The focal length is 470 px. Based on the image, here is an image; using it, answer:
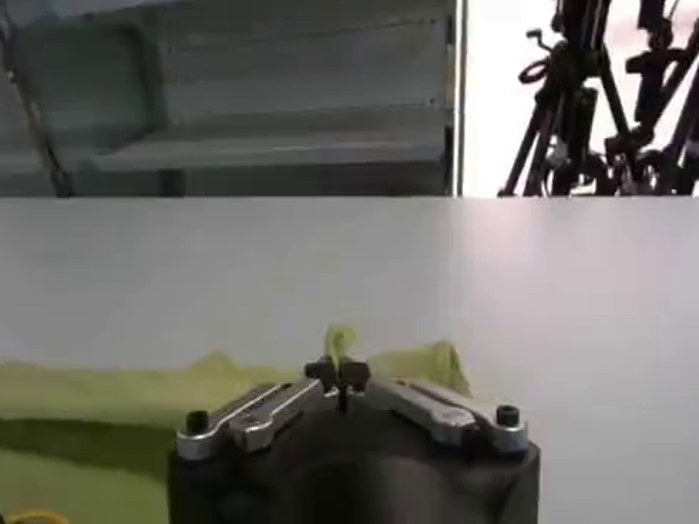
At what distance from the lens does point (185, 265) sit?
453 mm

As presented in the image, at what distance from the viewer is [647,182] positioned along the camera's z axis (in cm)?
104.2

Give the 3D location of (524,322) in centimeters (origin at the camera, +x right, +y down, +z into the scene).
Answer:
(12.0, 4.2, 33.0)

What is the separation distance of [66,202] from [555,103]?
934 mm

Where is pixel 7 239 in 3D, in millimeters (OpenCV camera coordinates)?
(-425, -27, 561)

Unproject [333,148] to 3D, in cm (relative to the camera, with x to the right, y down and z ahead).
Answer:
(-3.6, -24.7, 103.7)

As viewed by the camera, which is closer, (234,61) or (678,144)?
(678,144)

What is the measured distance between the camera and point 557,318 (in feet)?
1.089

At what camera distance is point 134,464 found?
9.62 inches

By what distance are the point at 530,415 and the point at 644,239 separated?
249 mm

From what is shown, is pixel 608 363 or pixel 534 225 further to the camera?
pixel 534 225

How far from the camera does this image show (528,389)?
0.901ft

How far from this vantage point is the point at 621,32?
1227 millimetres

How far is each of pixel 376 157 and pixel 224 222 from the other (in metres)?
0.549

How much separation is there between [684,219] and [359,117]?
0.914 metres

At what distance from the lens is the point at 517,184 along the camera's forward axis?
1.302 meters

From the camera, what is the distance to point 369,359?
30.3cm

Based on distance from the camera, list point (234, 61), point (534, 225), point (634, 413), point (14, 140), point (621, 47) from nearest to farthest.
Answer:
point (634, 413), point (534, 225), point (621, 47), point (234, 61), point (14, 140)

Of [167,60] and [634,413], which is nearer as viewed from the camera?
[634,413]

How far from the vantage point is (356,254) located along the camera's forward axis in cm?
44.2

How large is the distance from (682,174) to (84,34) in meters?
1.445

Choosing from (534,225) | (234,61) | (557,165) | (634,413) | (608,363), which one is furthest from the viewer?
(234,61)

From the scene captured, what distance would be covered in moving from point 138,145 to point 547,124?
3.420 ft
